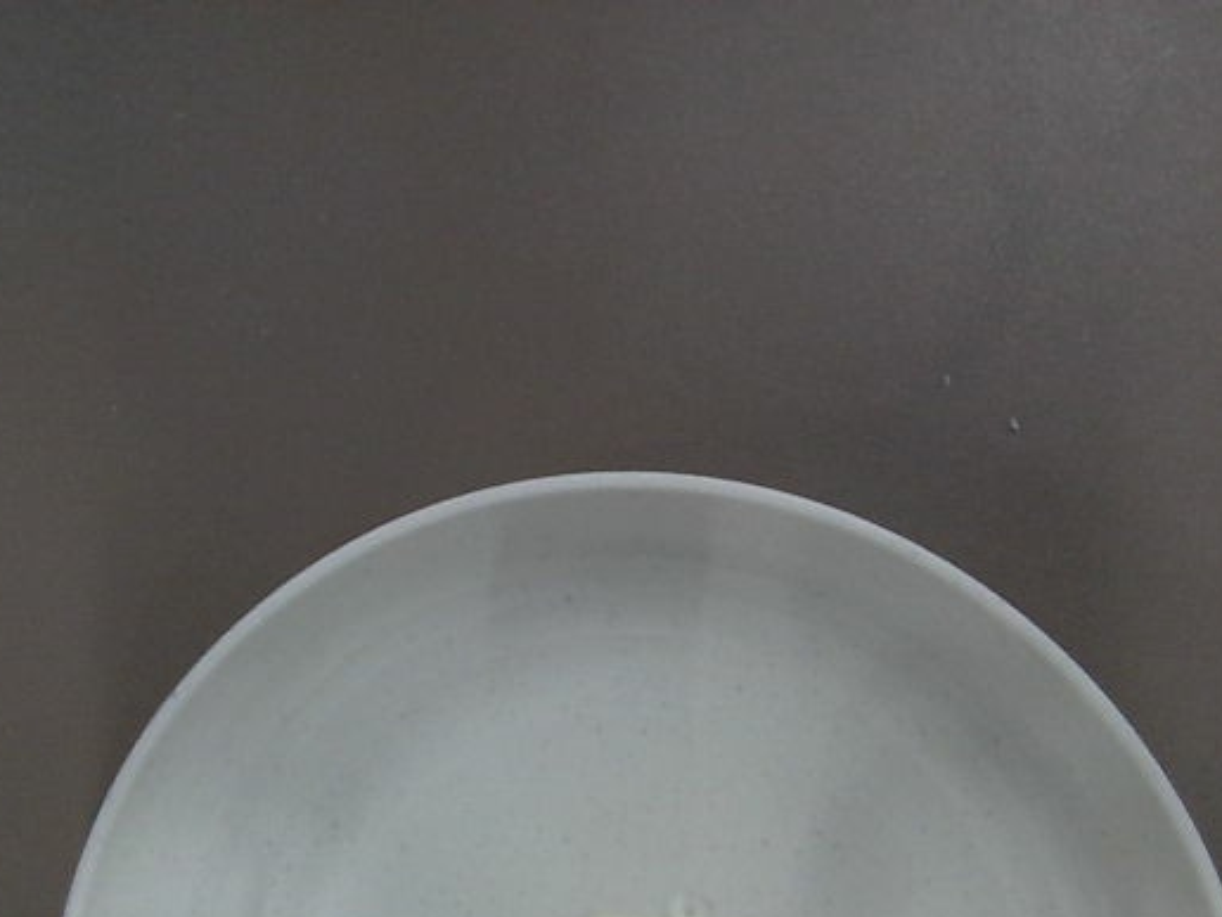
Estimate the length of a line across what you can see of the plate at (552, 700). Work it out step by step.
Real size ~ 17.7 cm
Edges: (105, 805), (1180, 805)
Apparent size = 1180 - 105 = 1075 px
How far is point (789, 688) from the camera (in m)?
0.201
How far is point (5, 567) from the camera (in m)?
0.229
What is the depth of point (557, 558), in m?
0.201
